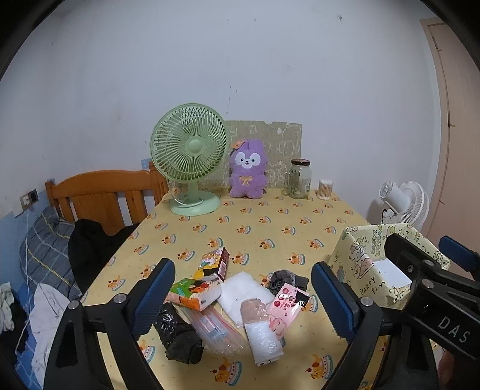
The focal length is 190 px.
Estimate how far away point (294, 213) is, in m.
0.559
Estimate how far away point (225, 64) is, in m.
0.556
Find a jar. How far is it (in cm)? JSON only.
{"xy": [298, 180], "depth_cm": 64.6}
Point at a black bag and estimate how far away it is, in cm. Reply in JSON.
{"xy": [177, 333], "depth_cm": 17.8}
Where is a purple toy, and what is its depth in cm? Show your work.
Position in the image: (247, 174)
Opposite edges: (231, 169), (265, 169)
Apparent size = 265 - 231 = 34 px
Actual size ≈ 12.6 cm
Distance from the camera = focal length · actual size / apparent size = 190 · 12.6 / 34 = 70.4 cm
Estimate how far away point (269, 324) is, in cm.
20.6
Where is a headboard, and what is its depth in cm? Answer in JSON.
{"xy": [99, 195], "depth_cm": 73.2}
